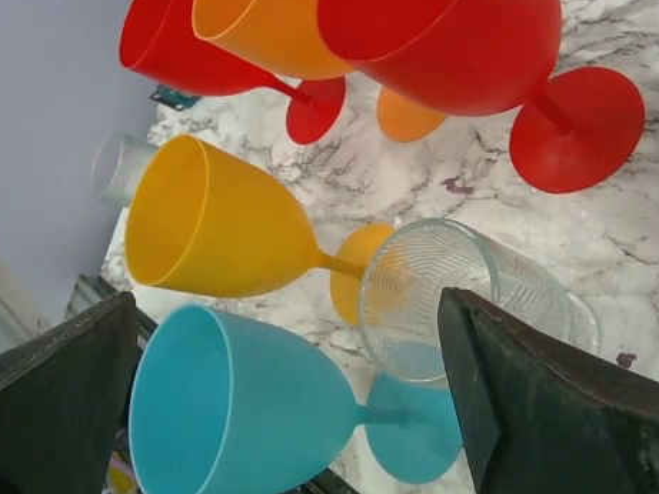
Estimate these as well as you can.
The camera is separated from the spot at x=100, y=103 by 76 cm.
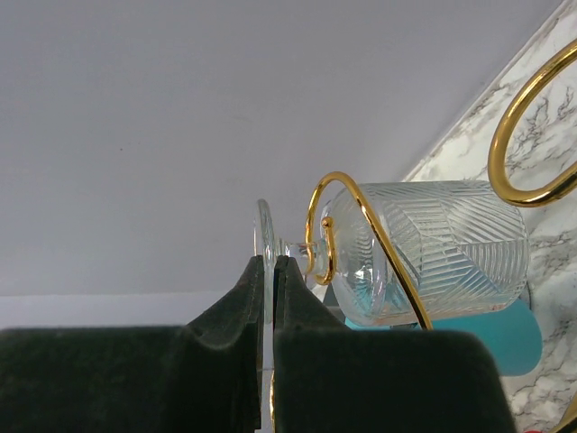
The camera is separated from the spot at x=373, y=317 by 15 cm.
